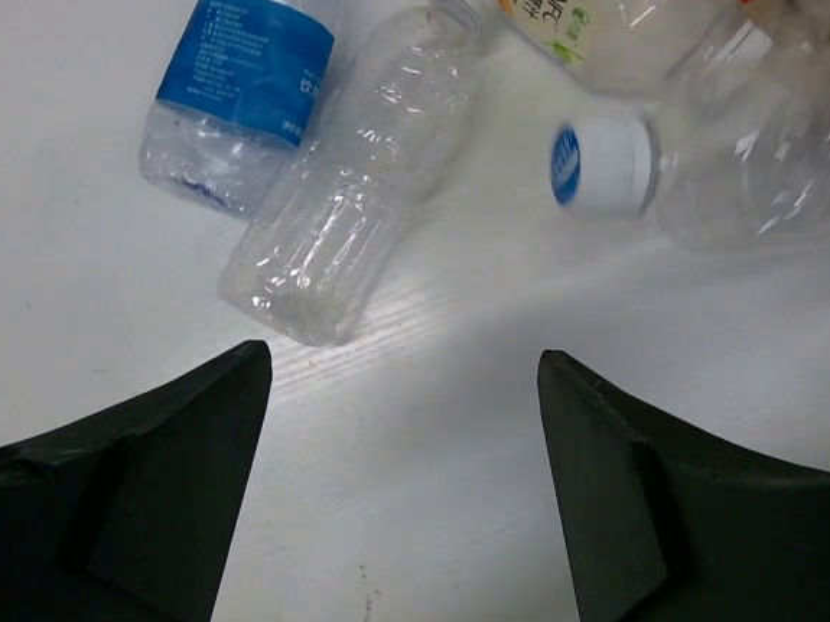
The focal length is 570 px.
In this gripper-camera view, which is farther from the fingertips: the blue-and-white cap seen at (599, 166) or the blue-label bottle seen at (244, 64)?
The blue-label bottle.
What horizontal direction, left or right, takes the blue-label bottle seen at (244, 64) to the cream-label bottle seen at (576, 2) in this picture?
Right.
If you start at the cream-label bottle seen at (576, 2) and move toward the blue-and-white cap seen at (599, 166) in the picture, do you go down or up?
Down.
